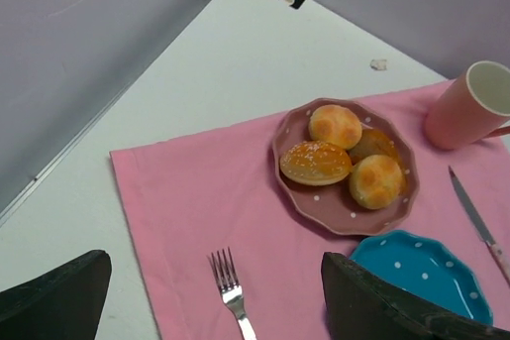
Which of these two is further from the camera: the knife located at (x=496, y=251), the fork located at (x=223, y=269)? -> The knife
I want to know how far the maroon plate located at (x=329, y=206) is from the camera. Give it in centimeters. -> 48.0 centimeters
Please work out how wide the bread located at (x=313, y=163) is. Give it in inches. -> 2.0 inches
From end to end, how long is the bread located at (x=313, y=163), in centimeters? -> 8.4 centimeters
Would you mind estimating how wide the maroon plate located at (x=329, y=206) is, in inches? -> 7.6 inches
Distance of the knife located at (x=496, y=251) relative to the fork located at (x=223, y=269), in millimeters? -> 361 millimeters
